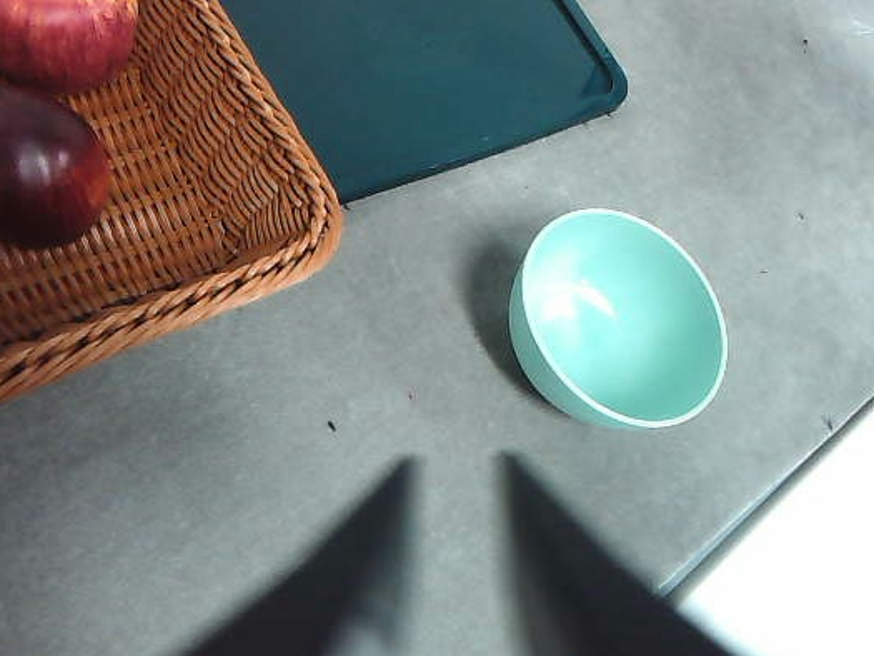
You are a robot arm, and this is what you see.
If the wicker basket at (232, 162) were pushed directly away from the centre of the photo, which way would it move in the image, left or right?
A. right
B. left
B.
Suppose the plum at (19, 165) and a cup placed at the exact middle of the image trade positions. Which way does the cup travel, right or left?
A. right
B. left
B.
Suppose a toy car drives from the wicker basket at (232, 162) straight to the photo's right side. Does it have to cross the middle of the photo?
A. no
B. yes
B.
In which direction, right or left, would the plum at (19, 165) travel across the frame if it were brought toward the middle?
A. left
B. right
B.
